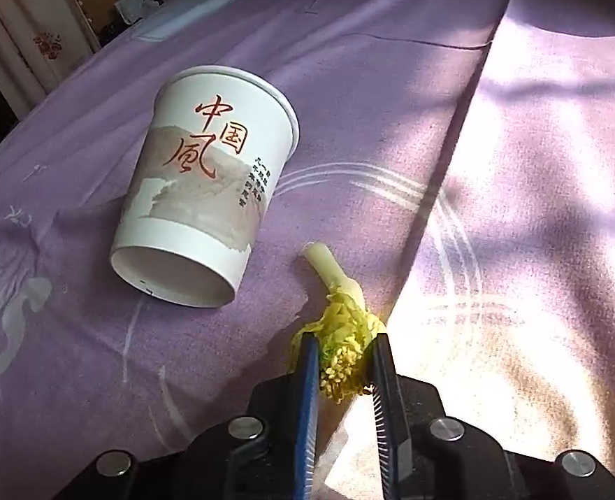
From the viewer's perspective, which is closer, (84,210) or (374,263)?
(374,263)

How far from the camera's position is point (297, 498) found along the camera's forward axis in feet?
0.214

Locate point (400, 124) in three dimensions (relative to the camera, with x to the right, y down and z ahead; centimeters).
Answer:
(4.8, -6.6, 21.4)

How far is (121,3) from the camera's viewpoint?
5.188 feet

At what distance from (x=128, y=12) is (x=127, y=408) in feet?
6.479

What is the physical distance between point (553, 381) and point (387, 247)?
0.083 meters

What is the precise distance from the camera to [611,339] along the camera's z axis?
115 millimetres

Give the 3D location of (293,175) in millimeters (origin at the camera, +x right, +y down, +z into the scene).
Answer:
(-7, -37, 213)

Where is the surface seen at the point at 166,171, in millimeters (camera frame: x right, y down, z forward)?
(-52, -28, 151)

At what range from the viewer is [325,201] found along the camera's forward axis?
19.6 cm

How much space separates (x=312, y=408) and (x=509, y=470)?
0.141ft

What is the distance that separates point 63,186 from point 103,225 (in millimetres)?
88

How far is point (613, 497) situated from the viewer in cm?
5.0

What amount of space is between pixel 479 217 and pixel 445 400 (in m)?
0.075

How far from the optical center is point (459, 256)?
15.4 cm

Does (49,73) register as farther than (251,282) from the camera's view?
Yes

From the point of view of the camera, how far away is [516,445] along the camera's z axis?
109 millimetres

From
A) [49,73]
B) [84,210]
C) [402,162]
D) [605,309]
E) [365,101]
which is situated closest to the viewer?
[605,309]

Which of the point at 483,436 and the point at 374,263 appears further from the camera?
the point at 374,263

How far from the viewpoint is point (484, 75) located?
0.210 m

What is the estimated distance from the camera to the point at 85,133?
0.340m

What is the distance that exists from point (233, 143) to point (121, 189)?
136mm

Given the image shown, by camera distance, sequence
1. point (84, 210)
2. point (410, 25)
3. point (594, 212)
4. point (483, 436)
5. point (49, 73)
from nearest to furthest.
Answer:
1. point (483, 436)
2. point (594, 212)
3. point (84, 210)
4. point (410, 25)
5. point (49, 73)
